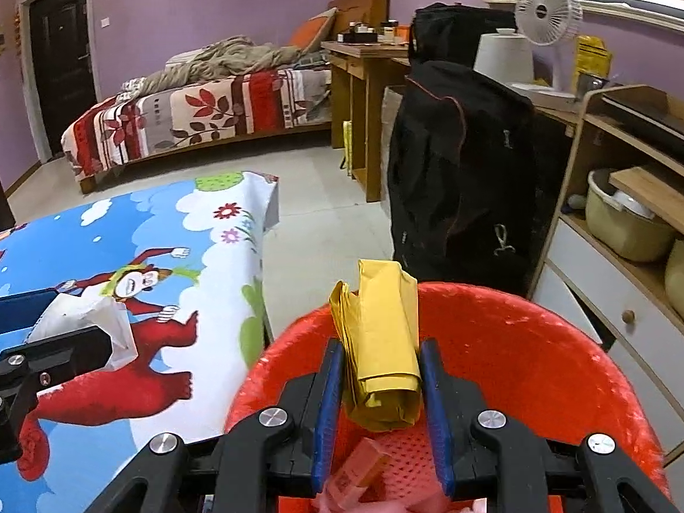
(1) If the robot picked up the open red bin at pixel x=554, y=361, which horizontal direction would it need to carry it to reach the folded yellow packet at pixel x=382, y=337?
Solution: Left
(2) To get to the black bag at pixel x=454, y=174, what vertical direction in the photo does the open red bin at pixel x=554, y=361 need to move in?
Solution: Up
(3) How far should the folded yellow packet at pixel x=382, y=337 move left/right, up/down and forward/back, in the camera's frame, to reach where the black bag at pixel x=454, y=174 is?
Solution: Right: 146 mm / up: 200 mm / forward: 591 mm
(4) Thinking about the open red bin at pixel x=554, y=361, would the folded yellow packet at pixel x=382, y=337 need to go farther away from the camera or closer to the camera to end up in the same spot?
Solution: Farther
